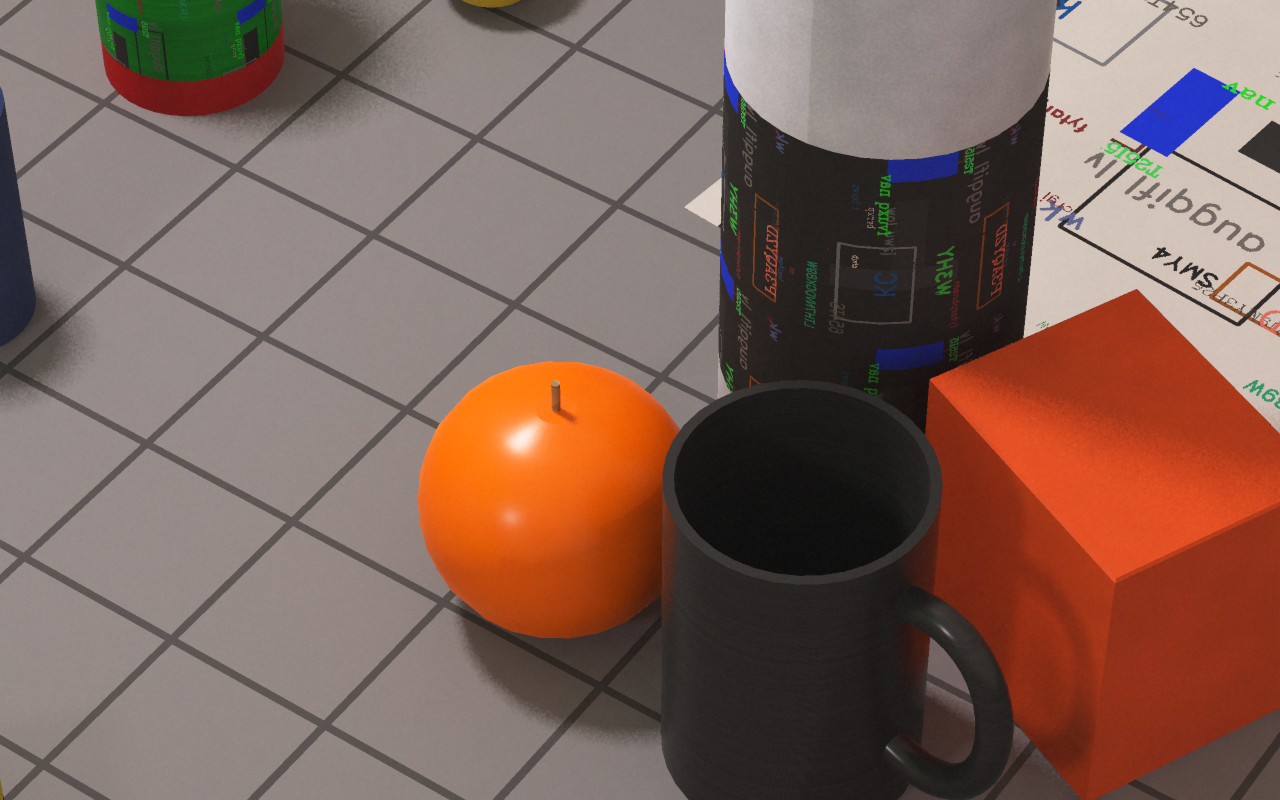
Q: Tell me how far into the scene the mug at [816, 643] sits, measured from the camera. Answer in a sentence.
A: From where the picture was taken, the mug at [816, 643] is about 97 cm away.
Q: In this image, which is closer: the surface at [1136, 466] or the surface at [563, 291]? Answer in a sentence.
A: Looking at the surface at [1136, 466] and the surface at [563, 291], the camera sits closer to the surface at [1136, 466].
Q: Camera distance of the surface at [290, 616]? Answer in a sentence.
A: The image puts the surface at [290, 616] at a depth of 109 cm.
